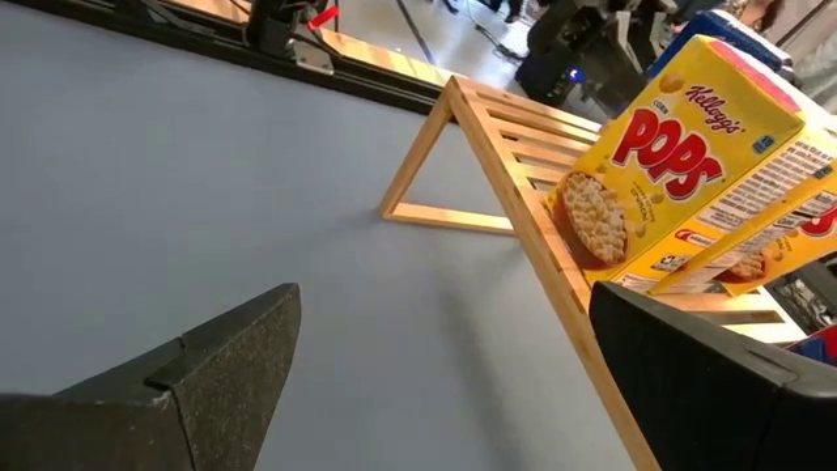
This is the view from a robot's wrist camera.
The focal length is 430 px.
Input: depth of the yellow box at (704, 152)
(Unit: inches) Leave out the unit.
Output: 7.5
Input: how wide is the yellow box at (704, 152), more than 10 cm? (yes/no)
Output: no
